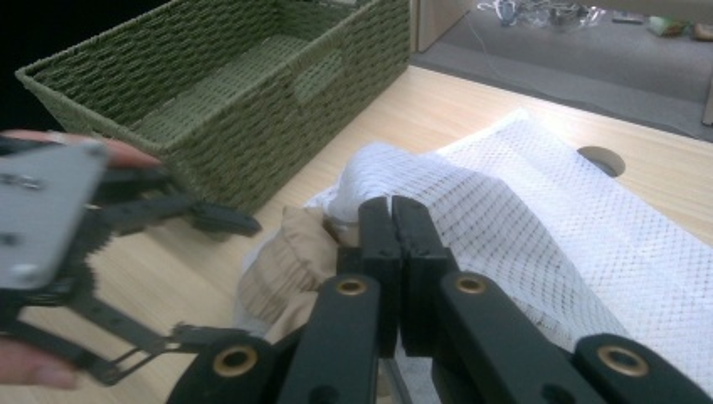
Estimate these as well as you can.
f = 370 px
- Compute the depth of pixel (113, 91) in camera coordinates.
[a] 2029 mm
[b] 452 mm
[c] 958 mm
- [b]
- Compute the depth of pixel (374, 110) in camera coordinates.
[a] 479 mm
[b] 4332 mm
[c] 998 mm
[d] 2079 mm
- [a]
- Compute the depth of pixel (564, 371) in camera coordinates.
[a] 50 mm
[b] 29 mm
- [a]
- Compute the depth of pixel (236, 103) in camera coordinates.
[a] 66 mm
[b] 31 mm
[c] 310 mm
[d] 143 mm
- [c]
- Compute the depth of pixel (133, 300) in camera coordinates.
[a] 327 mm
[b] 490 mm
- [a]
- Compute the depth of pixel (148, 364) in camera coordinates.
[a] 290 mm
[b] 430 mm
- [a]
